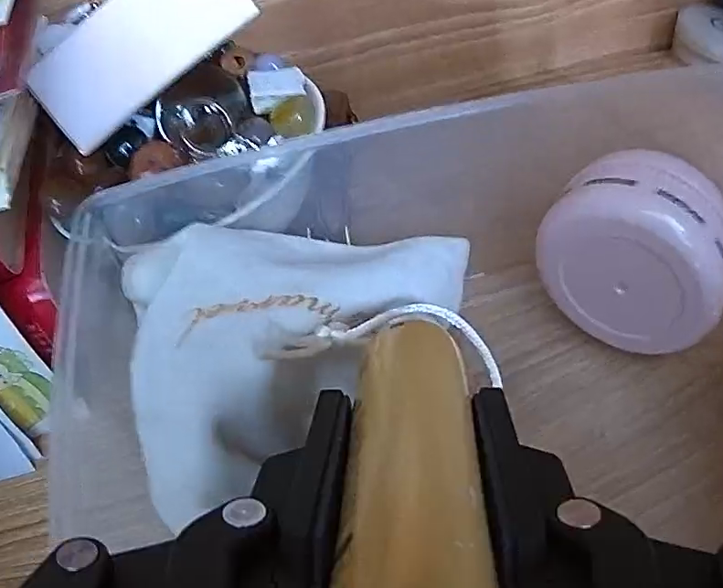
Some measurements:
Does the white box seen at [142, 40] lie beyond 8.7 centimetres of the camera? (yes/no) Yes
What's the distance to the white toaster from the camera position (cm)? White toaster not found
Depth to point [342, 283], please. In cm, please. Around 13.8 centimetres
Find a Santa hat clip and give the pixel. No Santa hat clip in this image
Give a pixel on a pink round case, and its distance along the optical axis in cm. [635, 260], 14.0 centimetres
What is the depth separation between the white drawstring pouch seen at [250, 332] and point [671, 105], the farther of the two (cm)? Around 3.9 centimetres
